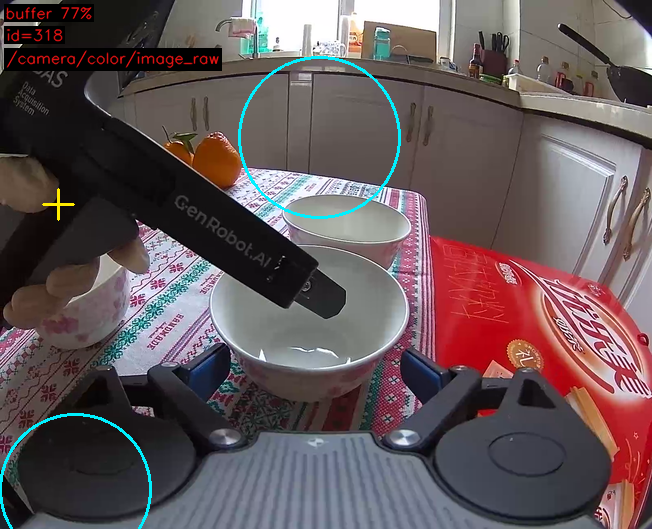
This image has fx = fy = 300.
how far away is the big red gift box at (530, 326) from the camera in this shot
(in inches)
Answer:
9.5
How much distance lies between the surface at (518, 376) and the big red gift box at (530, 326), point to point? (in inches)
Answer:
8.5
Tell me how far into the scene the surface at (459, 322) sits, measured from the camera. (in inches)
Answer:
9.7
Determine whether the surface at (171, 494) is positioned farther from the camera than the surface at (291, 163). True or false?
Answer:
False.
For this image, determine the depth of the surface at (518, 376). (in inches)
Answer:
3.2
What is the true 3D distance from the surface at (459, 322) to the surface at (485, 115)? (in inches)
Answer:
37.1
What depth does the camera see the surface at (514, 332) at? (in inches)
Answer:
9.2
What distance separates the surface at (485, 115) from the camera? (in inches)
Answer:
31.9
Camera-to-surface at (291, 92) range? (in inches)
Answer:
36.7
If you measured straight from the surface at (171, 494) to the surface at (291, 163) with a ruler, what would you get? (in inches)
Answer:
45.6
